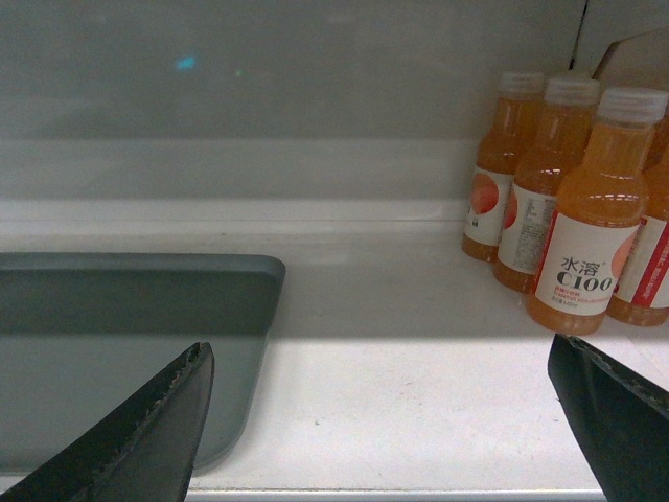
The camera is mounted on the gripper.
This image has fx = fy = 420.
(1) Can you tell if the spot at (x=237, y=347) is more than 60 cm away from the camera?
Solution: nope
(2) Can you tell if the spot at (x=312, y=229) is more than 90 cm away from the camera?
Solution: nope
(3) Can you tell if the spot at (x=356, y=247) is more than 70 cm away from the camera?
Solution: nope
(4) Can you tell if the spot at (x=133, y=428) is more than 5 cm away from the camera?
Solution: yep
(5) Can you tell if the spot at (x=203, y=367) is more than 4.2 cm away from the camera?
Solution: yep
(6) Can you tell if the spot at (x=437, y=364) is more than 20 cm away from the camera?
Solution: yep
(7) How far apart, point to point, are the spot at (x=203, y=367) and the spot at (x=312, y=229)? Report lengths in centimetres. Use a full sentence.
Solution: The spot at (x=203, y=367) and the spot at (x=312, y=229) are 44.1 cm apart.
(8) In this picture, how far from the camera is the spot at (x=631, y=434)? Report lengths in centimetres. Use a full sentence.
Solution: The spot at (x=631, y=434) has a depth from the camera of 7.6 cm.
